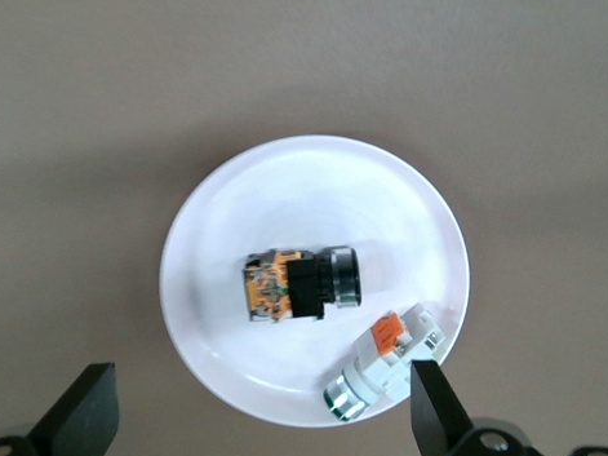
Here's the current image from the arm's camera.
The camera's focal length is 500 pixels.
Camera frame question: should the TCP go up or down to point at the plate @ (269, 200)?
up
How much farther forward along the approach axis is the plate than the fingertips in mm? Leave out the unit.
147
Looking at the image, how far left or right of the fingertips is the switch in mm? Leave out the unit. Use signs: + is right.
14
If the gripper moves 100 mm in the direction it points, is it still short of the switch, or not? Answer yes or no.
yes
